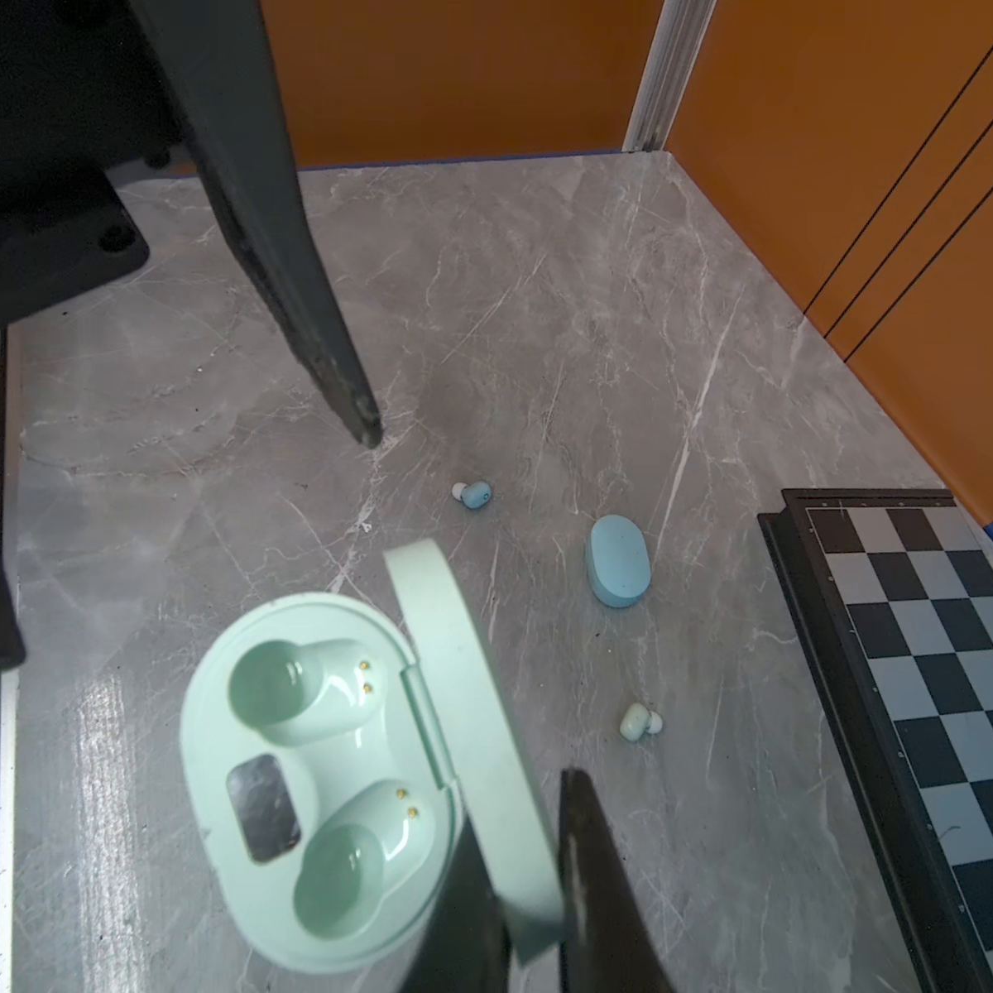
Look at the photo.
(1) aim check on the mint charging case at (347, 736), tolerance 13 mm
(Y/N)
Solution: N
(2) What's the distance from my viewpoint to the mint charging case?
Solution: 99 mm
